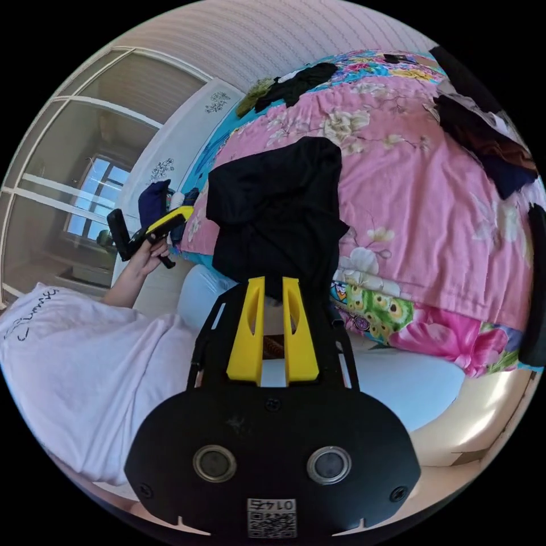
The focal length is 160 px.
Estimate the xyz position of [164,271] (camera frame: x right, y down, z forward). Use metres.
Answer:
(-1.106, -0.074, 1.456)

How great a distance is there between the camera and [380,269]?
230 mm

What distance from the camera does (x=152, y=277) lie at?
1365mm

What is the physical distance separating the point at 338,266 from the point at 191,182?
1.41 metres

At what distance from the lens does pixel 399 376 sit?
0.563 ft

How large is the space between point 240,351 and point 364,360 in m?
0.28

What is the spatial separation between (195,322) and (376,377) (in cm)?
50.0

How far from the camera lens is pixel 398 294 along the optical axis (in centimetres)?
21.2

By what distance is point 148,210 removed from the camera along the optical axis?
0.72 metres

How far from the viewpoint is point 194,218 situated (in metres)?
0.77

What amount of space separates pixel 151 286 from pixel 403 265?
185.3 cm

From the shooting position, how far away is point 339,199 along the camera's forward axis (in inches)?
11.51

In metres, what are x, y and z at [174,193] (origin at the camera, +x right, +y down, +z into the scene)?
(-0.619, -0.548, 0.832)

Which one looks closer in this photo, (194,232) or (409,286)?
(409,286)

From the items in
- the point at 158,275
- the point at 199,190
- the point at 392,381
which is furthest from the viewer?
the point at 158,275

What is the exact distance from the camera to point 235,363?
0.206ft

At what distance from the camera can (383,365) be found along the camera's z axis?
20.5 cm

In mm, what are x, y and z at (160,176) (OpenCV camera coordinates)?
(-971, -898, 1041)

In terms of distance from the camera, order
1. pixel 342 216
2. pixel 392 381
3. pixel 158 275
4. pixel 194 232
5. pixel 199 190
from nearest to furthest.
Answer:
pixel 392 381 → pixel 342 216 → pixel 194 232 → pixel 199 190 → pixel 158 275

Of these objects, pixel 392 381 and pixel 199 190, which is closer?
pixel 392 381

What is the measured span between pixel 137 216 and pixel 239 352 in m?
1.57

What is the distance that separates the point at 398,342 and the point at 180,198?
115.6 centimetres

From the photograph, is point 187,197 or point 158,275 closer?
point 187,197
